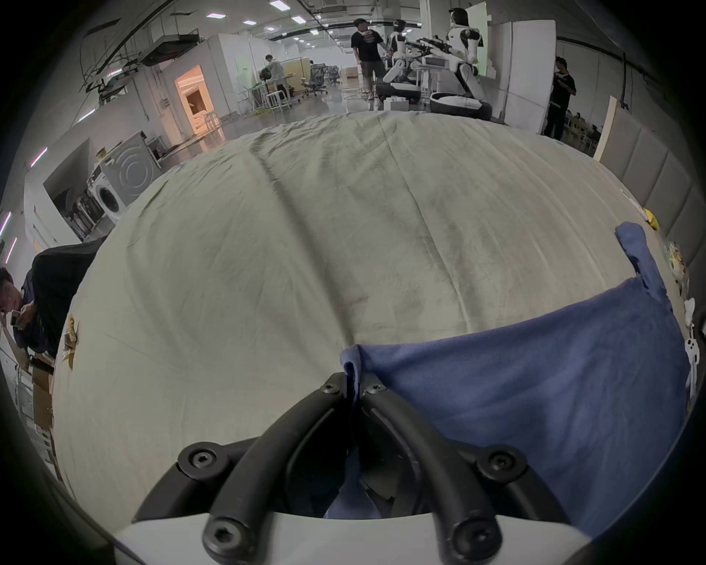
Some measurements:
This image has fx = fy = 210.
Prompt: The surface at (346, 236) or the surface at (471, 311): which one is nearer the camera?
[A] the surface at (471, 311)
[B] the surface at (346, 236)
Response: A

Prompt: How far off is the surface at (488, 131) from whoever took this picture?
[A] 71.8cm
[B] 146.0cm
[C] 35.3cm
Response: C

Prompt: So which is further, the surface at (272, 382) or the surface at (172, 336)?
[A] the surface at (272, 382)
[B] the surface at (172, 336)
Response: B

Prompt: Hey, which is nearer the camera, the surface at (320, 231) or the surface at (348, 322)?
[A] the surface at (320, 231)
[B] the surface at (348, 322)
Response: B

